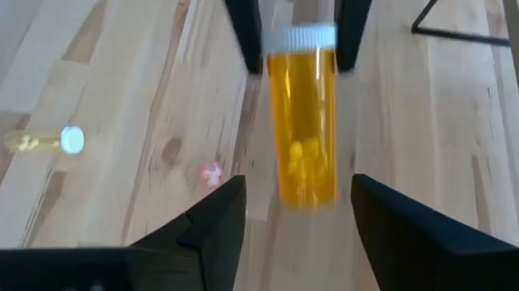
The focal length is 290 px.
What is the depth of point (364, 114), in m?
0.338
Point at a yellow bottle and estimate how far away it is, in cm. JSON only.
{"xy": [22, 140], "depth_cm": 29.6}
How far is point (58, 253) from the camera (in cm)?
3.5
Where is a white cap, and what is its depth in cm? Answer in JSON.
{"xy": [72, 143], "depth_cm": 28.8}
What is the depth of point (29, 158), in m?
0.293
